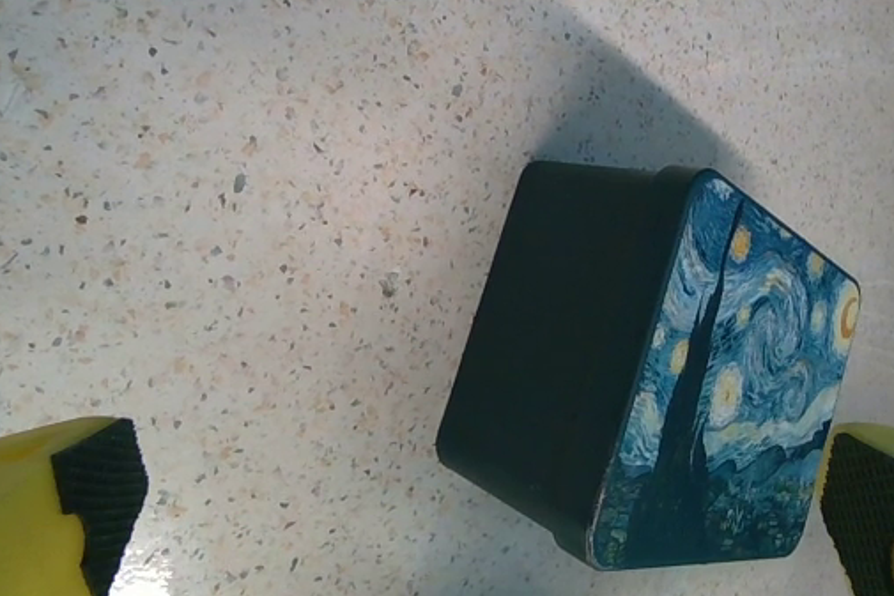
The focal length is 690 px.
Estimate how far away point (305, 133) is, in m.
0.206
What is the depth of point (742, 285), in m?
0.243
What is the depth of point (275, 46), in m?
0.197
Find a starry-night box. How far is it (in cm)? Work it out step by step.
Location: (645, 393)
Endpoints: (593, 567), (718, 174)
Size in pixels = √((718 − 593)² + (567 − 174)²) = 412 px
Physical size ≈ 12.6 cm
Depth = focal length × physical size / size in pixels = 690 × 12.6 / 412 = 21.1 cm
